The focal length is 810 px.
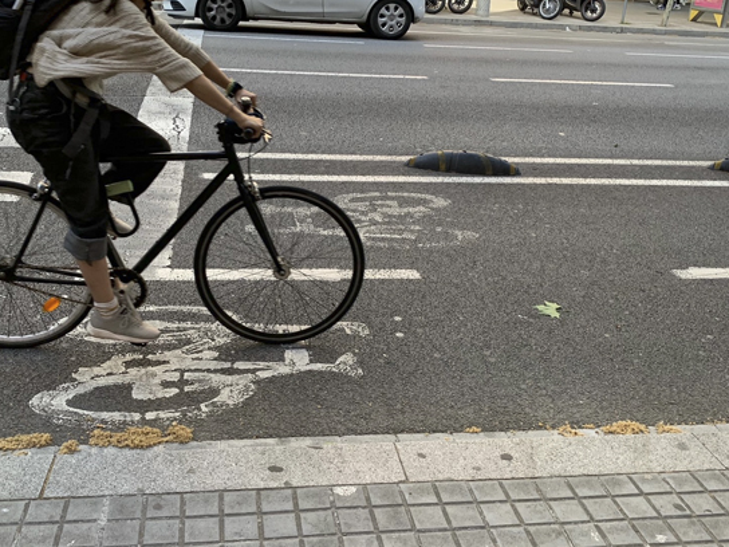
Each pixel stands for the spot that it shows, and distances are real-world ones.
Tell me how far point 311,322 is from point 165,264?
1.20m

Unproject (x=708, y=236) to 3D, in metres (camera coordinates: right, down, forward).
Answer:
(2.53, -0.27, 6.09)

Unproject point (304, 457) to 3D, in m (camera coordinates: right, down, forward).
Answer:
(-0.23, 0.72, 3.16)

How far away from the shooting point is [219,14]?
45.9 ft

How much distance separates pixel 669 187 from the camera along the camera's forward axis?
7.21 m

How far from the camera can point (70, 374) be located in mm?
3707

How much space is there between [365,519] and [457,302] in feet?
6.96

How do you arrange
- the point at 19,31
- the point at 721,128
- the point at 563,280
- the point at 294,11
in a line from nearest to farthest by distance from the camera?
the point at 19,31, the point at 563,280, the point at 721,128, the point at 294,11

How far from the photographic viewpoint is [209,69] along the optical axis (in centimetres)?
368

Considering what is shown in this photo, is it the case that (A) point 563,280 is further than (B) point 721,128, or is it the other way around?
(B) point 721,128

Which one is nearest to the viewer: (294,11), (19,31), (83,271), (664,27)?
(19,31)

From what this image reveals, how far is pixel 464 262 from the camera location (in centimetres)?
533

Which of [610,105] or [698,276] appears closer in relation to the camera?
[698,276]

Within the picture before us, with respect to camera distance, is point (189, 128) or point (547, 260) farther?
point (189, 128)

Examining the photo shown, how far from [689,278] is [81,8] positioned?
4.05 metres

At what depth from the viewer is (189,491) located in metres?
2.89

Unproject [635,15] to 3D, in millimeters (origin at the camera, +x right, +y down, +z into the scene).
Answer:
(8145, -7757, 24704)

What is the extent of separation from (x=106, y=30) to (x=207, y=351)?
1650 millimetres

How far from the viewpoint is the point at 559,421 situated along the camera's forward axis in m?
3.64

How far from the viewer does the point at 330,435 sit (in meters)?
3.40

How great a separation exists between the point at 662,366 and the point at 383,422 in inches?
63.2

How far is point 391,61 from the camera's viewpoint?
12.4 metres

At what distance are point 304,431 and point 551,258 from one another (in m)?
2.69
